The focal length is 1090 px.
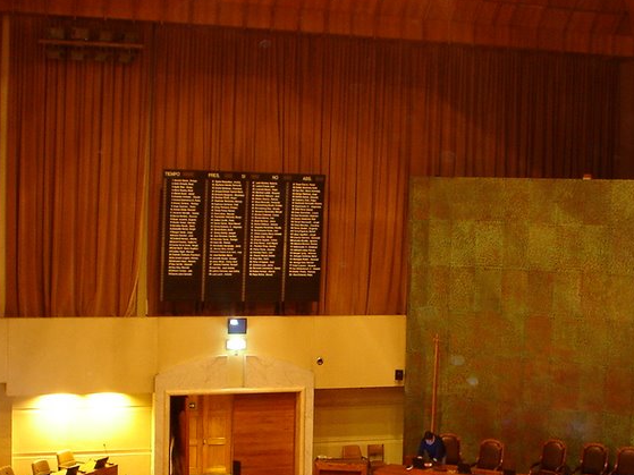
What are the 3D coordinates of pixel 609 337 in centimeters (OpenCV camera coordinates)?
(364, 124, 1331)

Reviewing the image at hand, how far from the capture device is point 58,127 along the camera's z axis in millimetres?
14000

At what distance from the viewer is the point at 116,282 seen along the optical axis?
14216 mm

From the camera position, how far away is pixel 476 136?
15.3 metres

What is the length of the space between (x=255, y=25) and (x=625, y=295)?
5906 mm

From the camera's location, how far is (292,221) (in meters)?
14.6

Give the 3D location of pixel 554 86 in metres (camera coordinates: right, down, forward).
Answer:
(3.45, -2.19, 15.57)

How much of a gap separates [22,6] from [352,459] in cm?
730

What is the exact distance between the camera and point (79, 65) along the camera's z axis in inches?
555

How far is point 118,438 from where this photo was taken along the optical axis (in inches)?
572

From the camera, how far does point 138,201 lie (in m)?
14.3

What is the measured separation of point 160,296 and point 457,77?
513 cm

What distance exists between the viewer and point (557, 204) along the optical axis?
1360 centimetres

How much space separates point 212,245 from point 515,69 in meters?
5.02

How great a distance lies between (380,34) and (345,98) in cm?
99

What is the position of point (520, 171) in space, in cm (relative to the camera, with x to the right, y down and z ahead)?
(292, -95, 1545)

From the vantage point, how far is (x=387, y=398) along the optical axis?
1537 cm

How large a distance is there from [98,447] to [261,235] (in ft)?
11.5
